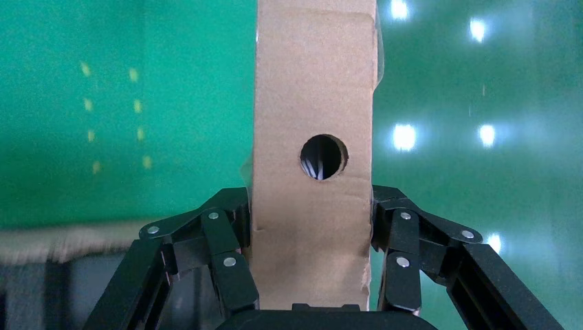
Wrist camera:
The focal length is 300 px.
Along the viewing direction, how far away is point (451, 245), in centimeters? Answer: roughly 10.8 cm
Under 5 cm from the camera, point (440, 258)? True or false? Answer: false
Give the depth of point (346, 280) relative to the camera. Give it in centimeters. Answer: roughly 12.6 cm
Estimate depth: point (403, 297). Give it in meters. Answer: roughly 0.080 m
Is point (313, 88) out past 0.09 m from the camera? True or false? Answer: true
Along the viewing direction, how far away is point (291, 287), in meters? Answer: roughly 0.125 m
